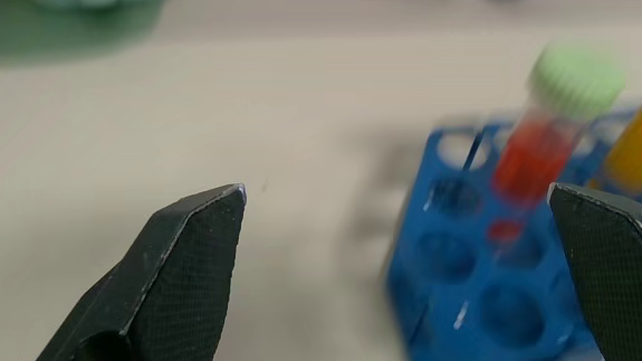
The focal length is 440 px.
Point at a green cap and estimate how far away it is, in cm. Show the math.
Position in the image: (574, 81)
Edges: (539, 59), (613, 103)
Span in pixels = sqrt((613 - 539)^2 + (103 - 59)^2) = 86 px
Physical span ≈ 3.5 cm
Depth = focal length * physical span / span in pixels = 440 * 3.5 / 86 = 17.9 cm
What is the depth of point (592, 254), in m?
0.085
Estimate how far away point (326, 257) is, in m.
0.247
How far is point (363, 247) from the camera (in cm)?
25.4
